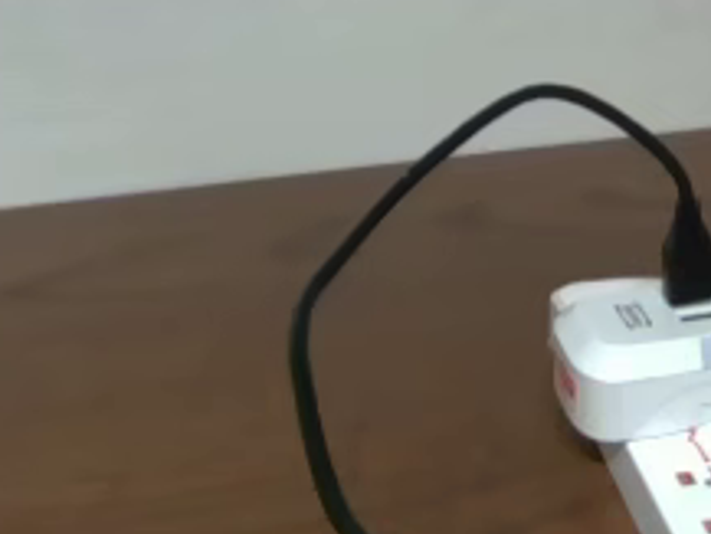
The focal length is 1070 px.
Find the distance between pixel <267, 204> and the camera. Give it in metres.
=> about 0.589 metres
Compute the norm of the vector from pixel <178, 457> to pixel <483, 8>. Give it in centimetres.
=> about 31.5 centimetres
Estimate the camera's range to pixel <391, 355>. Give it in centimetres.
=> about 44.6 centimetres
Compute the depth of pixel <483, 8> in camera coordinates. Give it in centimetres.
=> about 58.7 centimetres
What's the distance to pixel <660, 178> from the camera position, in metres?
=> about 0.573 metres
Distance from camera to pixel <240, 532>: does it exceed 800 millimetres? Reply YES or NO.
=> NO
